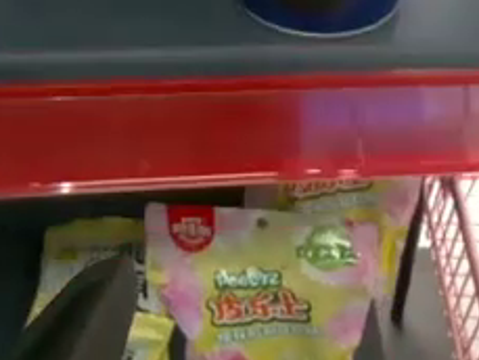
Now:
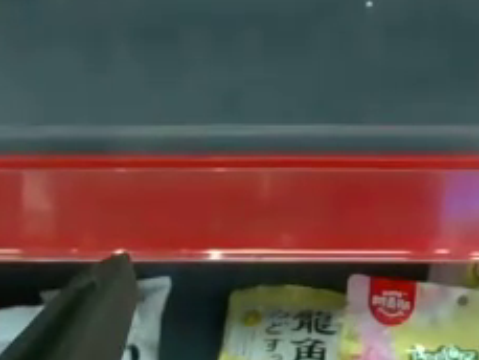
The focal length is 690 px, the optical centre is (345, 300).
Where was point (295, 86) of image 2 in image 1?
out of view
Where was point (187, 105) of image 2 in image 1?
out of view
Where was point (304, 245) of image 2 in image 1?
[13, 182]
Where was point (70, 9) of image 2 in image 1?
out of view
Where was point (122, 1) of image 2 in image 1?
out of view
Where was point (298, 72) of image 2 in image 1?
out of view
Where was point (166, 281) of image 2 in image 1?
out of view
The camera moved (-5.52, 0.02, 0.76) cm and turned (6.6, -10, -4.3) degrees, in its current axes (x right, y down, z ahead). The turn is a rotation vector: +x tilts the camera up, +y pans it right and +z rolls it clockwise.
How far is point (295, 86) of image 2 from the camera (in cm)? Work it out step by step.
Same point in image 1: out of view, so can't triangulate
Depth ≈ 26.4 cm
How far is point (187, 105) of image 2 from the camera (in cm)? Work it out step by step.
Same point in image 1: out of view, so can't triangulate
Depth ≈ 25.5 cm
